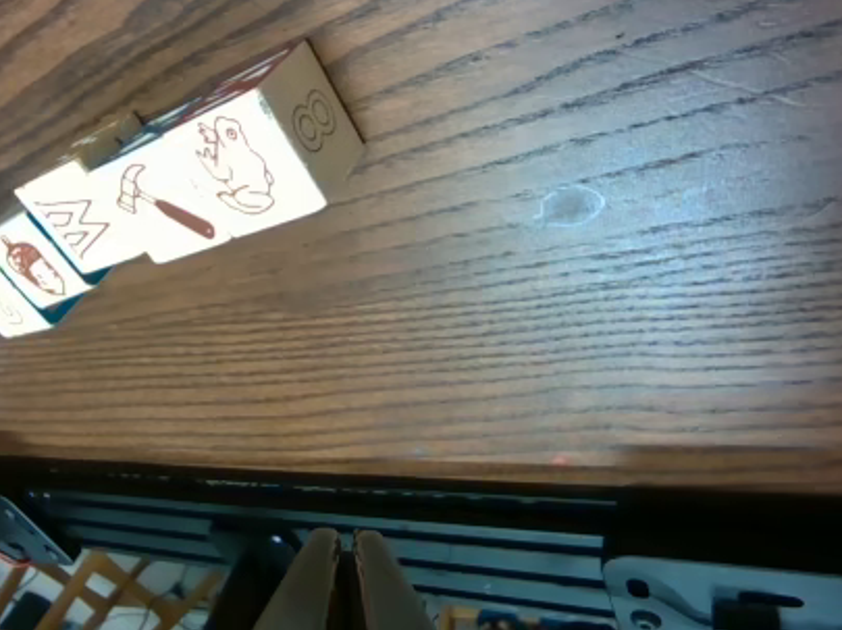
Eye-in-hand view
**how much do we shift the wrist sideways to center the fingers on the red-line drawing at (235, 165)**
Left: 0.025 metres.

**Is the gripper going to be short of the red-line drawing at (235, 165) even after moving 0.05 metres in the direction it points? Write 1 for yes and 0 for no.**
1

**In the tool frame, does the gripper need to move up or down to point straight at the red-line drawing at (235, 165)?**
Up.

